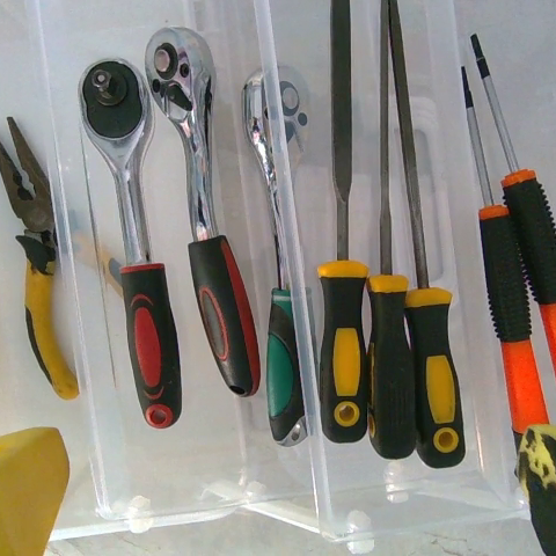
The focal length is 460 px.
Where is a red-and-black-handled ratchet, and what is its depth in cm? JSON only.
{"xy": [114, 97], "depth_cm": 17.9}
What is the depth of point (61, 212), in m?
0.26
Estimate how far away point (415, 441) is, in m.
0.15
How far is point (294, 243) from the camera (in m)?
0.18
